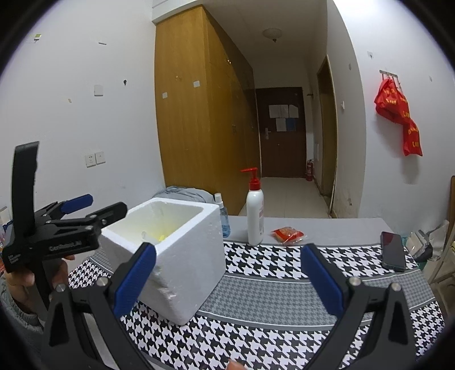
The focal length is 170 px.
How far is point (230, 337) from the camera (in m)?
0.208
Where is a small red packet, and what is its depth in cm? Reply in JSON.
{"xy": [288, 235], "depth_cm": 43.4}
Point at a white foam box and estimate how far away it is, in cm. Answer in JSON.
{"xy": [190, 266], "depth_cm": 24.1}
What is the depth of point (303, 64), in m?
2.739
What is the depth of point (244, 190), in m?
2.609
